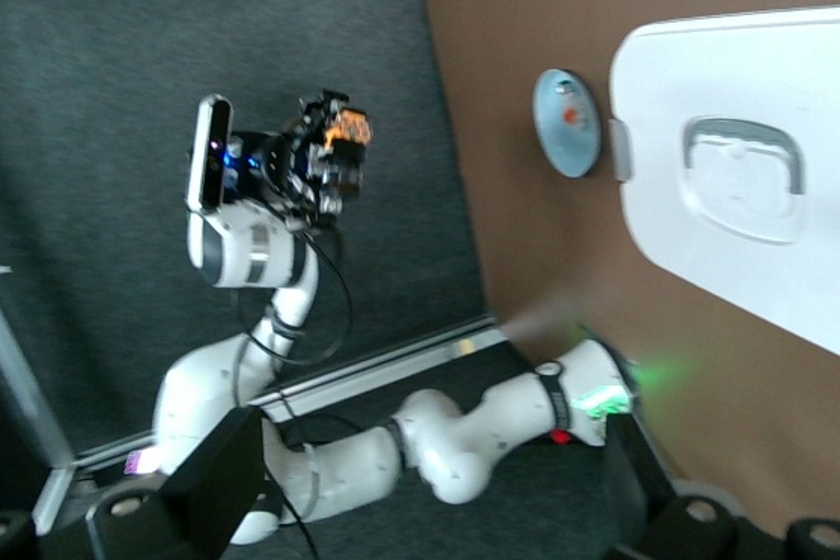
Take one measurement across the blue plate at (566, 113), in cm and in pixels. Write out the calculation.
Physical size ≈ 18.0 cm
Opposite edges: (554, 70), (580, 175)
Size in the image = √((580 - 554)² + (175 - 70)²) = 108 px
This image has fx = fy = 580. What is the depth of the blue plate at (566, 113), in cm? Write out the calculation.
Distance = focal length · physical size / size in the image = 580 · 18.0 / 108 = 96.7 cm
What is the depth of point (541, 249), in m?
1.273
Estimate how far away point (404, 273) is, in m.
1.732
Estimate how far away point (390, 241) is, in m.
1.696
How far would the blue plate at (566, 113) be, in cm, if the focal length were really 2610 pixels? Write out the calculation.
Distance = focal length · physical size / size in the image = 2610 · 18.0 / 108 = 435.0 cm
